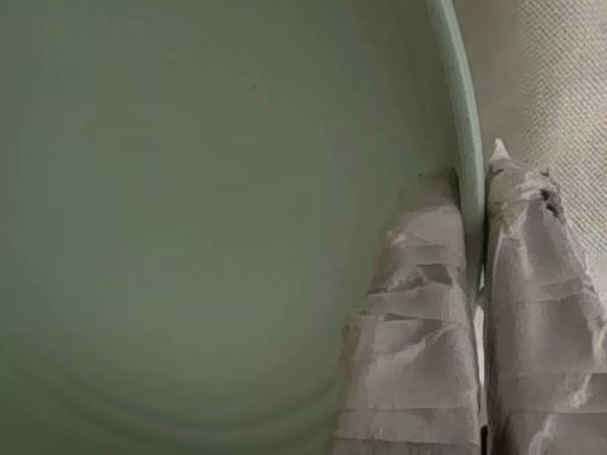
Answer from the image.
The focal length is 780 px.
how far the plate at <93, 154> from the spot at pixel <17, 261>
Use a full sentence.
The segment joining the plate at <93, 154> and the spot at pixel <17, 261> has a length of 4.0 centimetres.

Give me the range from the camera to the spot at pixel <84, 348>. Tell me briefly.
The spot at pixel <84, 348> sits 22.5 centimetres from the camera.

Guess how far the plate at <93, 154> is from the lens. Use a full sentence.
From the viewpoint of this photo, the plate at <93, 154> is 21.2 centimetres away.

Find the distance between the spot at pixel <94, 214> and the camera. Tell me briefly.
The depth of the spot at pixel <94, 214> is 21.8 centimetres.

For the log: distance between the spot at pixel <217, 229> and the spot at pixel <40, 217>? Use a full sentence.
Taking depth into account, the spot at pixel <217, 229> and the spot at pixel <40, 217> are 5.3 centimetres apart.

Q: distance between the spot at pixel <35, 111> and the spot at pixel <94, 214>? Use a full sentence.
A string stretched from the spot at pixel <35, 111> to the spot at pixel <94, 214> would measure 3.1 centimetres.

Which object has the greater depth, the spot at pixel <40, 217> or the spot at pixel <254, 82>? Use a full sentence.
Of the pair the spot at pixel <40, 217> and the spot at pixel <254, 82>, the one farther out is the spot at pixel <40, 217>.

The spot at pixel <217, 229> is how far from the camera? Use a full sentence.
The distance between the lens and the spot at pixel <217, 229> is 20.3 centimetres.

